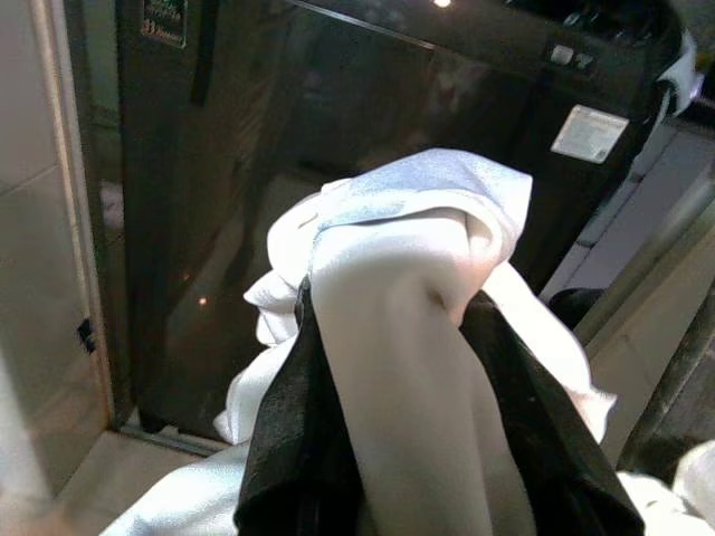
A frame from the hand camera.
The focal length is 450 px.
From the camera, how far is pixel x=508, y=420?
6.3 centimetres.
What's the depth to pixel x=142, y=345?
73.5 centimetres.
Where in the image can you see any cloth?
x=390, y=279
